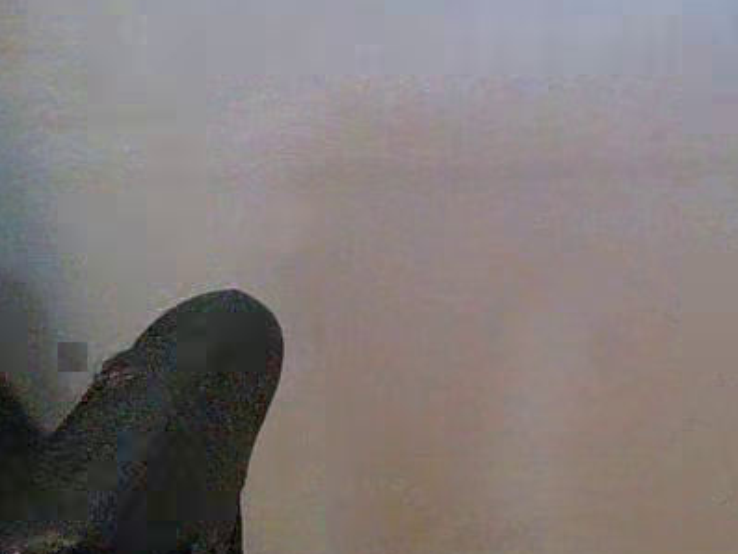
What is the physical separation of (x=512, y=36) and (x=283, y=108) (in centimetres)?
8.8

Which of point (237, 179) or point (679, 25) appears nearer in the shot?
point (679, 25)

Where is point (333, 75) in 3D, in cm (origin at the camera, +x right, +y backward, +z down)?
(-1.2, -27.0, -7.1)

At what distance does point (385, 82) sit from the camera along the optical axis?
0.269 m

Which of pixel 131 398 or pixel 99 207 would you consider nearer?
pixel 131 398

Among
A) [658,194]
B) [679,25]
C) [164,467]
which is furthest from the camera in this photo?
[658,194]

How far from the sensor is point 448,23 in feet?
0.815

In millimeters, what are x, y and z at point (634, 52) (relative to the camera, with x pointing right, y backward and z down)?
(89, -246, -75)

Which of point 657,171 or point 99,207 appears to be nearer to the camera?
point 657,171

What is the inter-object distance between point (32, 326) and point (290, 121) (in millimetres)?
191

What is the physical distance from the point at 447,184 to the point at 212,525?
0.233 metres

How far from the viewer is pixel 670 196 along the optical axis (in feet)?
0.941

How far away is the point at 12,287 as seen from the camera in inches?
14.73

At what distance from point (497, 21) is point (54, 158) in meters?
0.184

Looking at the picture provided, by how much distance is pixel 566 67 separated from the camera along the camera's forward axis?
25.4 cm

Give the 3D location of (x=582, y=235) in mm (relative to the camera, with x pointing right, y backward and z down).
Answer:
(89, -308, -17)

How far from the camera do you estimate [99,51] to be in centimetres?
27.6

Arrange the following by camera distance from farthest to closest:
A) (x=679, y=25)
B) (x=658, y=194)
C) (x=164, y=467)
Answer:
(x=658, y=194)
(x=679, y=25)
(x=164, y=467)

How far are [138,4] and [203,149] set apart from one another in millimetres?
60

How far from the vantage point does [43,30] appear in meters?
0.273

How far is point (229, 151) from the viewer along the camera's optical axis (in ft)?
0.989

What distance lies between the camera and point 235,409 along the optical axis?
0.086 m

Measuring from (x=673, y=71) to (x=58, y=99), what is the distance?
0.222 meters
